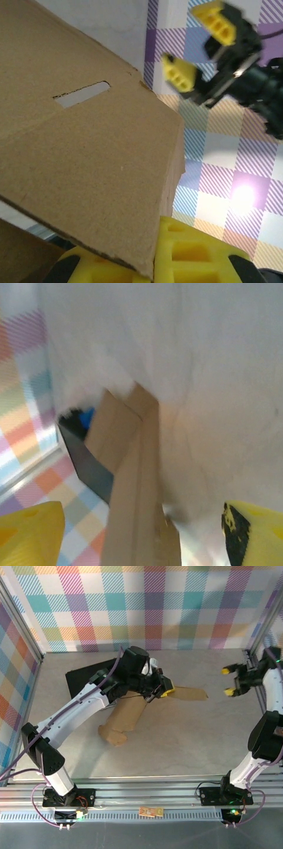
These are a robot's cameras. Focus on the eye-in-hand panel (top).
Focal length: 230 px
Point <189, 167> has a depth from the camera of 65.7 centimeters.
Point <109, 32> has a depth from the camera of 47.7 centimeters.
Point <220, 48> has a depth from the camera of 32.9 centimeters.
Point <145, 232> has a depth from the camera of 7.4 centimeters.
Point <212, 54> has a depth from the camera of 34.3 centimeters.
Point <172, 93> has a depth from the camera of 64.9 centimeters.
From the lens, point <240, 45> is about 25.2 centimeters away.
